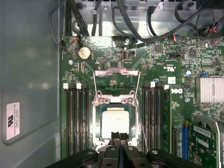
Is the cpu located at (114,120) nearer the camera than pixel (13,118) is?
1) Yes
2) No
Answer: 2) No
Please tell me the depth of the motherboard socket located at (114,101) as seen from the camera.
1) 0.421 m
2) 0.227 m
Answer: 2) 0.227 m
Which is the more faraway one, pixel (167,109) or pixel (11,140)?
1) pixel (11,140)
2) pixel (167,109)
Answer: 2) pixel (167,109)
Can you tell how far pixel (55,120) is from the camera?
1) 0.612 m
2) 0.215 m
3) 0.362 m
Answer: 2) 0.215 m
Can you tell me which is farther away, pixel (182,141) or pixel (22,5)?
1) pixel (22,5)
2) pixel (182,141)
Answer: 2) pixel (182,141)
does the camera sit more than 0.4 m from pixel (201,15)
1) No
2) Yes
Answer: 1) No
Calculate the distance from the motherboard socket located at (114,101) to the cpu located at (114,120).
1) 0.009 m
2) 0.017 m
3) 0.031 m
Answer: 3) 0.031 m
